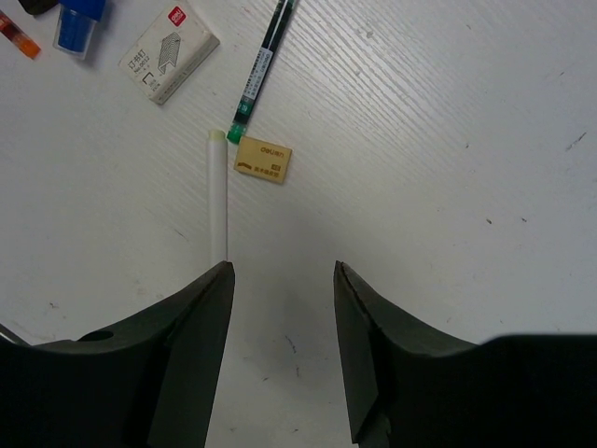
**Question:** Estimate how far from the lens the surface at 101,218 is. (in centimetres) Answer in JSON.
**Answer:** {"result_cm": 25.8}

**Question:** Estimate how far from the lens the surface at 117,298 is. (in centimetres) Answer in JSON.
**Answer:** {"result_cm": 27.2}

**Question:** Estimate how far from the lens the surface at 454,113 is. (in centimetres) Answer in JSON.
**Answer:** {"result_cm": 22.4}

